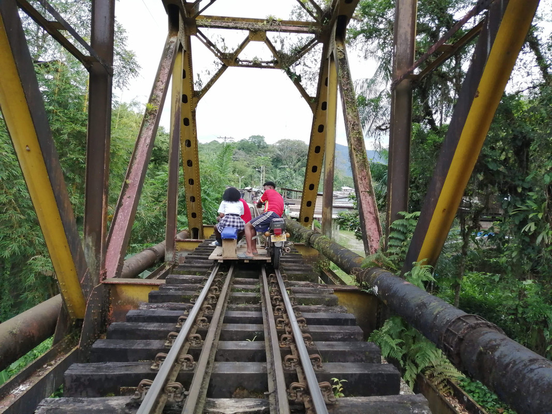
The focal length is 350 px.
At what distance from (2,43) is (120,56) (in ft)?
42.4

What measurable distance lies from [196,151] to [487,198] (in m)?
6.71

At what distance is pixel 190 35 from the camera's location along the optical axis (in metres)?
7.73

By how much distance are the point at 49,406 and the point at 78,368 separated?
429 millimetres

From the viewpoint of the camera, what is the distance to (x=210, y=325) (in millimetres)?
3012

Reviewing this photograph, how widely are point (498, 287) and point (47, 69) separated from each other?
1149 centimetres

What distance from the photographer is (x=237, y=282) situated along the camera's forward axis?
15.4 ft

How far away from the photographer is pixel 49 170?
308cm

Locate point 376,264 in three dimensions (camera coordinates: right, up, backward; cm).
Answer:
(119, -68, -418)

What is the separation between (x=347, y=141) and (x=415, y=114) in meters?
5.19

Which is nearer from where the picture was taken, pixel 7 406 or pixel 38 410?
pixel 38 410

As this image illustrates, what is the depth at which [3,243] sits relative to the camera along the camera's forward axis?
7.94 metres

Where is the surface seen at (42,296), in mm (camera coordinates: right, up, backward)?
(-6397, -2441, -9664)

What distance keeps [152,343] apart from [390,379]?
1831 millimetres

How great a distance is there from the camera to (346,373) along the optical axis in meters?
2.46

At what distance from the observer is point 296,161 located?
215ft

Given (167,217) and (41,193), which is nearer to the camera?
(41,193)

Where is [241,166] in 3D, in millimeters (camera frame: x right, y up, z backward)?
(-4992, 5862, -51656)

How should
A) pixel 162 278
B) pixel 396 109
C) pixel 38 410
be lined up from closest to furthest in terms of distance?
1. pixel 38 410
2. pixel 396 109
3. pixel 162 278

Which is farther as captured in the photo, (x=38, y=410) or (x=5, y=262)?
(x=5, y=262)

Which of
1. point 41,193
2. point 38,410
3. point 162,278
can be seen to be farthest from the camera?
point 162,278

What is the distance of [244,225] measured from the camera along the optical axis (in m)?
5.55

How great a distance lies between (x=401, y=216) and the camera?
4.11 meters
